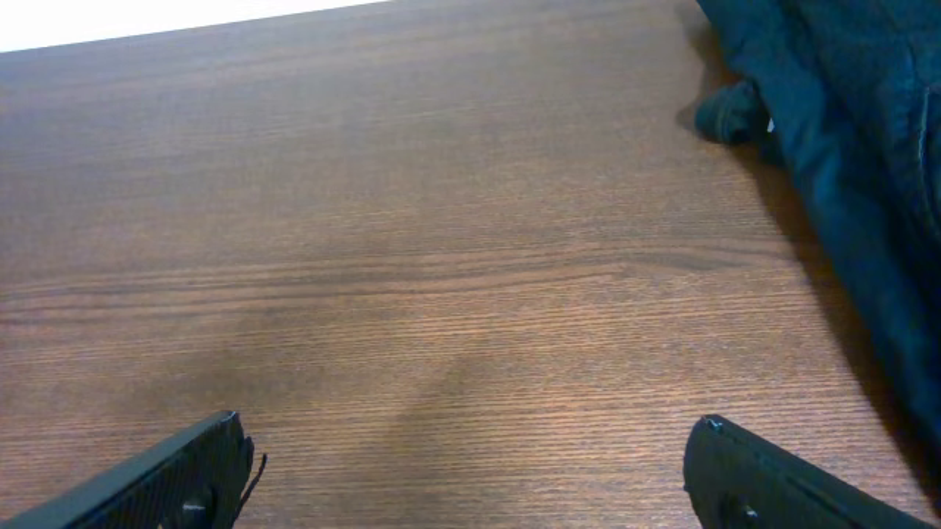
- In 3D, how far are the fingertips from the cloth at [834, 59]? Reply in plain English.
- 31.8 centimeters from the fingertips.
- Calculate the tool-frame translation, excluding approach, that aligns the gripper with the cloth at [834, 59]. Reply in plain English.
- Move the gripper 21.2 centimeters to the right and 6.5 centimeters up.
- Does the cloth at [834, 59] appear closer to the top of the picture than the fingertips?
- Yes.
